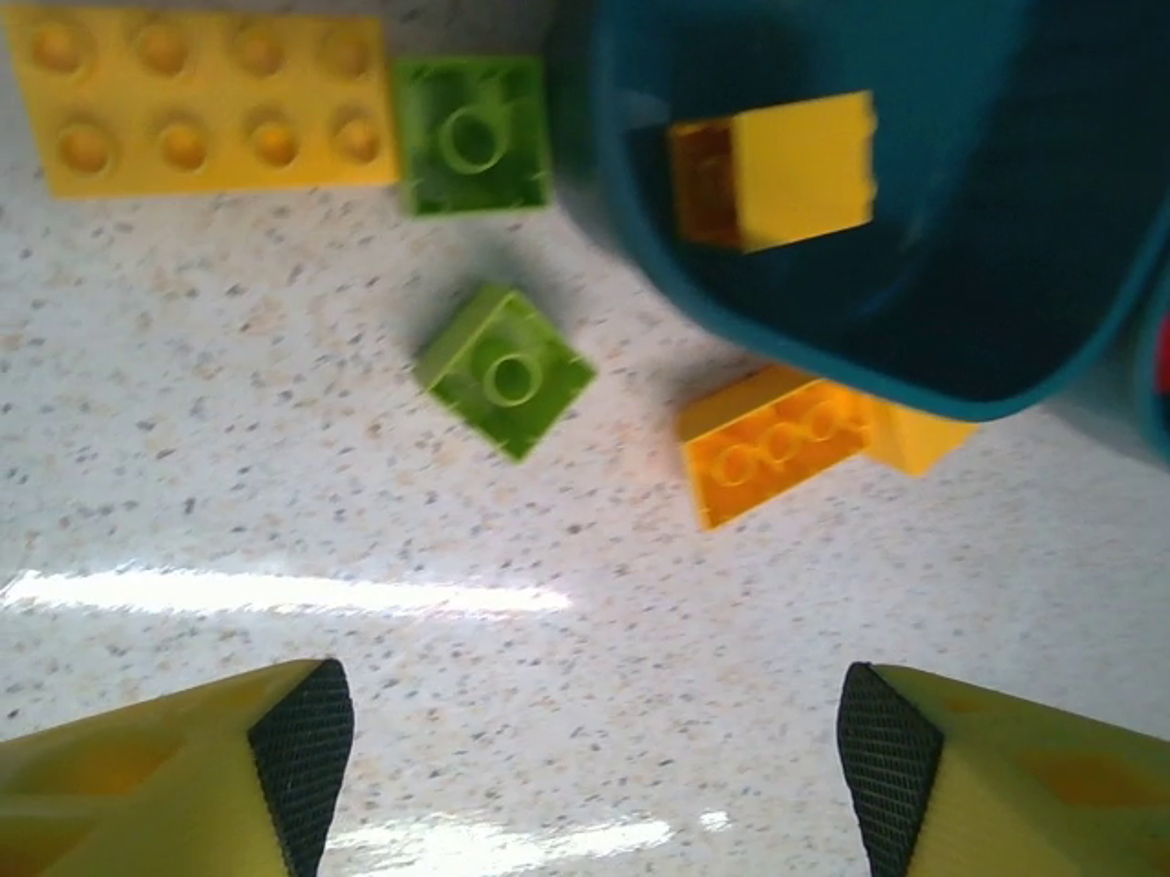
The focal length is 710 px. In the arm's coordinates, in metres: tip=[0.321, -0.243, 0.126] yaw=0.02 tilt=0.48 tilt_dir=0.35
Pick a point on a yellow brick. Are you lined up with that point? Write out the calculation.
Yellow brick: pixel (202, 101)
Spot straight below the gripper: (411, 448)
Offset right in the picture ≈ -0.037 m
Offset up in the picture ≈ 0.081 m
Picture right, in the arm's axes = (cos(yaw), sin(yaw)) = (cos(0.02), sin(0.02)) = (1.000, 0.020)
Picture up, in the arm's axes = (-sin(yaw), cos(yaw)) = (-0.020, 1.000)
Move = offset right × picture right + offset up × picture up = -0.037 × (1.000, 0.020) + 0.081 × (-0.020, 1.000) = (-0.039, 0.080) m
Target = tip + move = (0.321, -0.243) + (-0.039, 0.080) = (0.282, -0.163) m
Length of the move = √((-0.039)² + 0.080²) = 0.089 m
Lined up (within 0.02 m)? 0.089 ≥ 0.02, so no
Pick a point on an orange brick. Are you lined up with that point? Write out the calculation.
Orange brick: pixel (779, 448)
Spot straight below the gripper: (411, 448)
Offset right in the picture ≈ 0.104 m
Offset up in the picture ≈ -0.008 m
Picture right, in the arm's axes = (cos(yaw), sin(yaw)) = (cos(0.02), sin(0.02)) = (1.000, 0.020)
Picture up, in the arm's axes = (-sin(yaw), cos(yaw)) = (-0.020, 1.000)
Move = offset right × picture right + offset up × picture up = 0.104 × (1.000, 0.020) + (-0.008) × (-0.020, 1.000) = (0.104, -0.006) m
Target = tip + move = (0.321, -0.243) + (0.104, -0.006) = (0.425, -0.249) m
Length of the move = √(0.104² + (-0.006)²) = 0.104 m
Lined up (within 0.02 m)? 0.104 ≥ 0.02, so no
